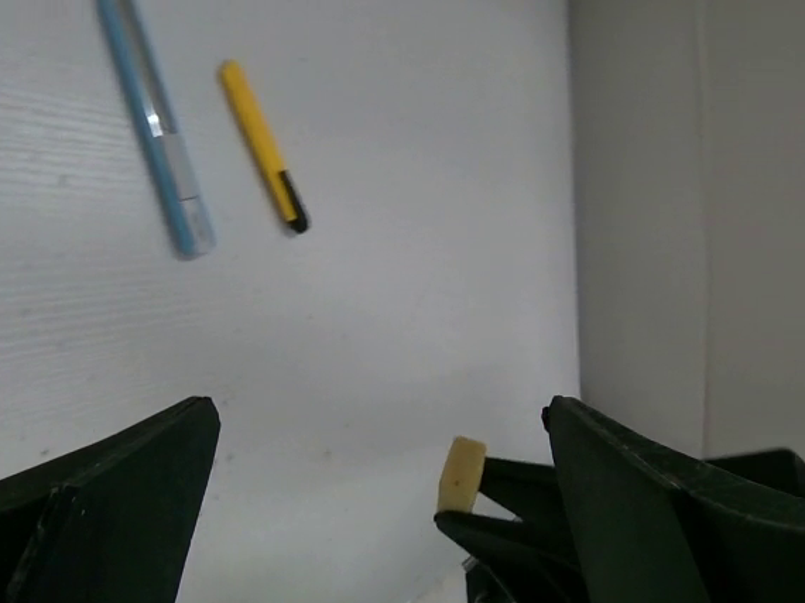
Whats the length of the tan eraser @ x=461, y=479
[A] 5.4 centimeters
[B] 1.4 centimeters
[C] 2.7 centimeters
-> [C]
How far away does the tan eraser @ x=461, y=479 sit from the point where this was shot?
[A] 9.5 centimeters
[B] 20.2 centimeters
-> [B]
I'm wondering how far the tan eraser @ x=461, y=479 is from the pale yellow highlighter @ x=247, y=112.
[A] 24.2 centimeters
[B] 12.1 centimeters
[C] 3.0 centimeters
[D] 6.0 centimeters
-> [A]
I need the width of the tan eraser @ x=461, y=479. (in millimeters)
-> 13 millimeters
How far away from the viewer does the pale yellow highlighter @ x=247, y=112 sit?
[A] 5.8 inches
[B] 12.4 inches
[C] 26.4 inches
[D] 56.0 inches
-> [B]
